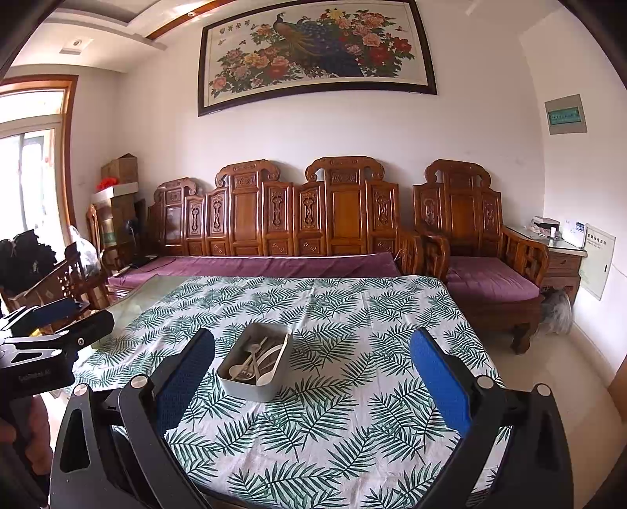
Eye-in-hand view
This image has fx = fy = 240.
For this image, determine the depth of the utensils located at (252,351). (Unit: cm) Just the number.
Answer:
53.7
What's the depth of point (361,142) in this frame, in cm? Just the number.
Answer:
143.0
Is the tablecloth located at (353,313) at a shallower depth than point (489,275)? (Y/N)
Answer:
Y.
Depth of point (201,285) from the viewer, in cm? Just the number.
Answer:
95.0
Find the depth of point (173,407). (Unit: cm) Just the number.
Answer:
7.0
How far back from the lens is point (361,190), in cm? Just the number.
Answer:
148.1
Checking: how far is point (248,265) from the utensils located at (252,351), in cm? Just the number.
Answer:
99.1
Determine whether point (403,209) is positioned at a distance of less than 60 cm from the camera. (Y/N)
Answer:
N.
